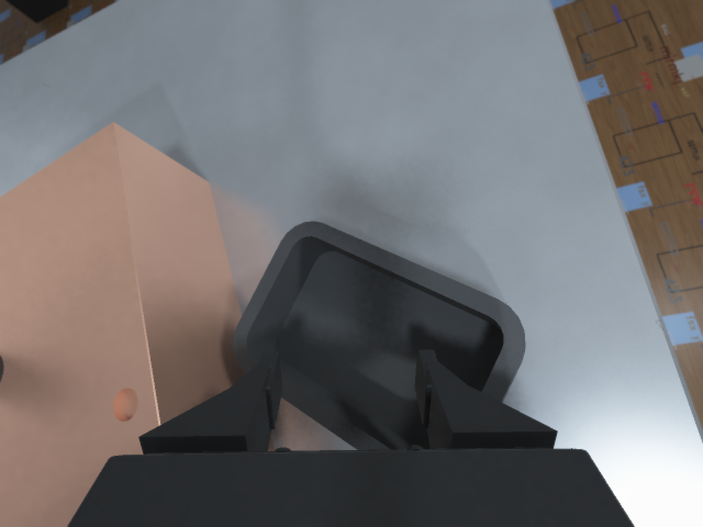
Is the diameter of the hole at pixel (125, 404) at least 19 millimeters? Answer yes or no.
No.

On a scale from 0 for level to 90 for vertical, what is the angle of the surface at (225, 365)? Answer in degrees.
90

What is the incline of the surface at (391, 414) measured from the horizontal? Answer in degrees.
0

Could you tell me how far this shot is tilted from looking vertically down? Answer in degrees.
26

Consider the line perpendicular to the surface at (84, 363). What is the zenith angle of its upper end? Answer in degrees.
0

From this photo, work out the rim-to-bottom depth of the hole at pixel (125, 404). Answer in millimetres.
4

